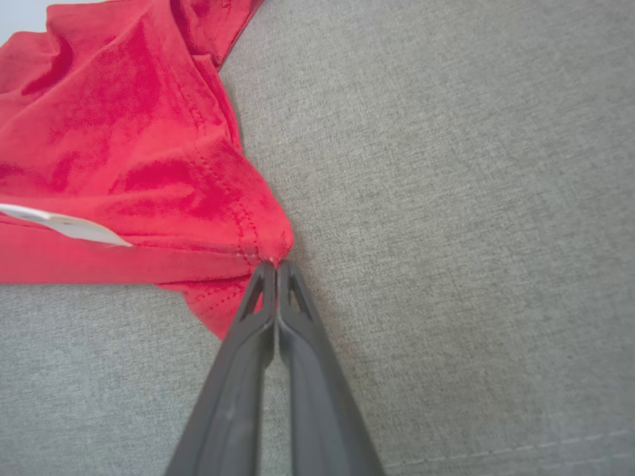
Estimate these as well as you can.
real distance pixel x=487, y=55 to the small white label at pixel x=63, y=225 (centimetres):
19.6
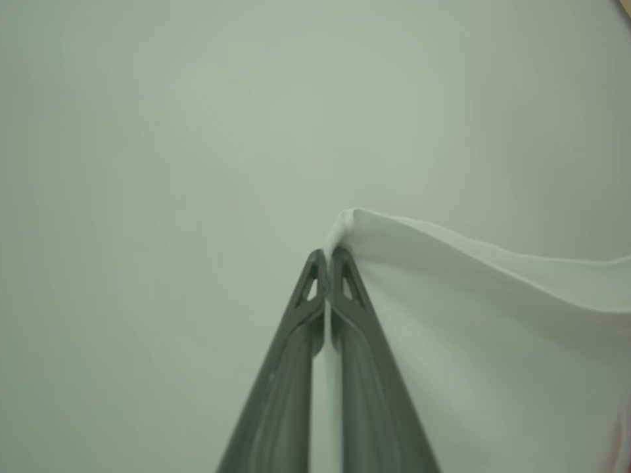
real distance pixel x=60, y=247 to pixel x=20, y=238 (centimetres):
5.2
